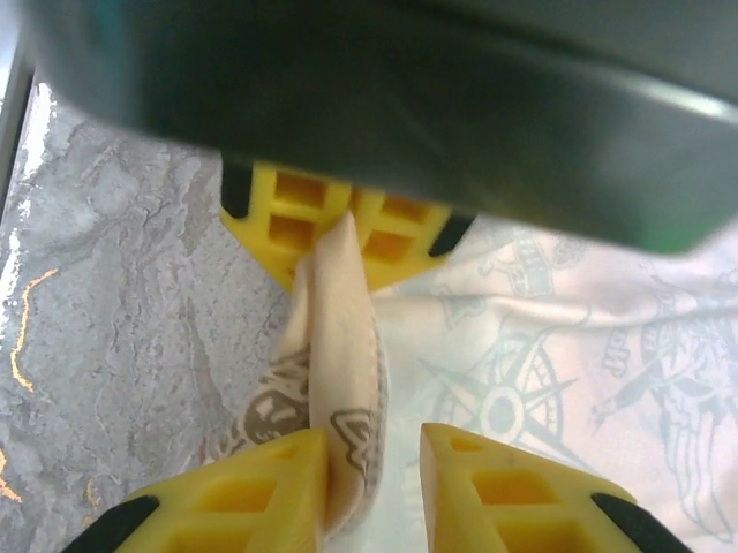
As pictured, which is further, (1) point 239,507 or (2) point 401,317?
(2) point 401,317

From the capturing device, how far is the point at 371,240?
0.110m

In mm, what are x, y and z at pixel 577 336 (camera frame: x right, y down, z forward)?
(99, 29, 214)

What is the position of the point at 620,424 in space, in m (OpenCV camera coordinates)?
(0.122, 0.072, 0.218)

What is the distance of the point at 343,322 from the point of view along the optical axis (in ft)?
0.306

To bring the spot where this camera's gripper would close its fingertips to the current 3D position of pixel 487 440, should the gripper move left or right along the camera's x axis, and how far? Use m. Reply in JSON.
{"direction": "right", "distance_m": 0.020}

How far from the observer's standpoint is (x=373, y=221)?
0.096 metres

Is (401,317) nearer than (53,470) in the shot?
No

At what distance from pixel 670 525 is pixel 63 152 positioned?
0.999ft

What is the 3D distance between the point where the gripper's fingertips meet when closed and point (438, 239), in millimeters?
47

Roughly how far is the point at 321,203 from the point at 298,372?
0.120 ft

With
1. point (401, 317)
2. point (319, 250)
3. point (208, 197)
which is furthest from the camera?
point (401, 317)

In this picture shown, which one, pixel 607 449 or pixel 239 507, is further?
pixel 607 449

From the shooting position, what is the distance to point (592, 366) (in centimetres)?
21.5

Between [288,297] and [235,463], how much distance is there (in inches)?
3.52

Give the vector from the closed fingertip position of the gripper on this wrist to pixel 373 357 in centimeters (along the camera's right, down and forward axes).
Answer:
(-0.1, -1.8, 0.2)

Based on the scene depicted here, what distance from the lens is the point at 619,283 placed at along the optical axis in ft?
0.757

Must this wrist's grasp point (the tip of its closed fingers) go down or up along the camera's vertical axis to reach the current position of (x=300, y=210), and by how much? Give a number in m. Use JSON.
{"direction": "up", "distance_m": 0.049}

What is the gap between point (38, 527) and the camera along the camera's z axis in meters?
0.123

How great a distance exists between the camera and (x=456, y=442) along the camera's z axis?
8.2 centimetres

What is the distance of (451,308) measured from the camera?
0.615 feet

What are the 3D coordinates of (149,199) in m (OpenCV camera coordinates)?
(-0.073, -0.025, 0.147)

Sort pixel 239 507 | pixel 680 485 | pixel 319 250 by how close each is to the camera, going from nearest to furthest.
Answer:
pixel 239 507
pixel 319 250
pixel 680 485

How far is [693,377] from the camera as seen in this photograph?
24.5 centimetres

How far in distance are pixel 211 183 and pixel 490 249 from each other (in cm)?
11.9

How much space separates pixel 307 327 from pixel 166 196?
85mm

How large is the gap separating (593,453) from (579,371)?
0.124 feet
